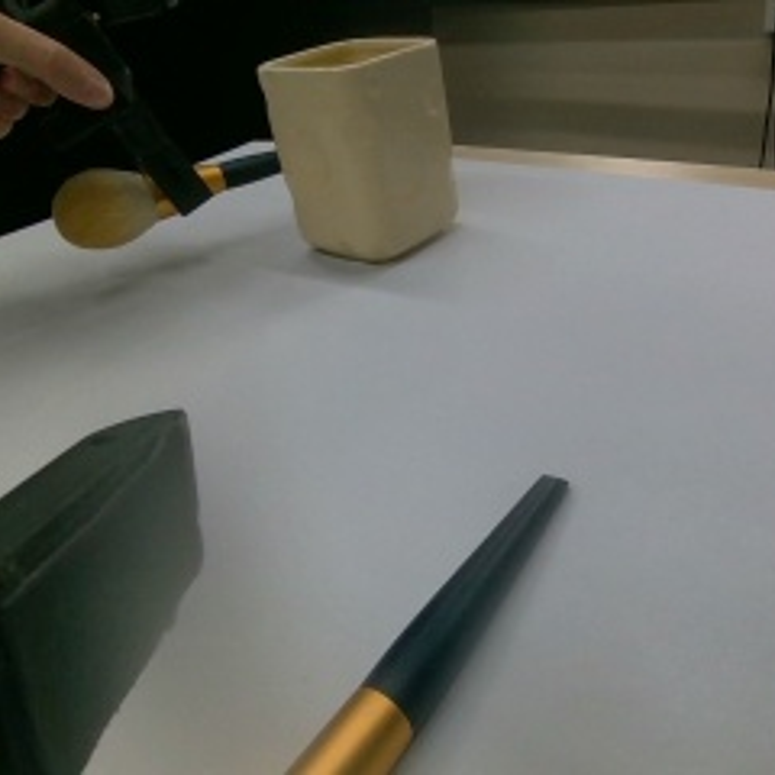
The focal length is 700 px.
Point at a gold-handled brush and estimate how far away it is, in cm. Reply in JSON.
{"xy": [111, 201], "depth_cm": 38.9}
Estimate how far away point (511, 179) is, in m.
0.509
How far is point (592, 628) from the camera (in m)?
0.186
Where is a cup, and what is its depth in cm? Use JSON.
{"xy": [353, 88], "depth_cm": 34.9}
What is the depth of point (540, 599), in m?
0.197
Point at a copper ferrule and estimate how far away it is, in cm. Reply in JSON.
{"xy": [376, 728], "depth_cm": 15.4}
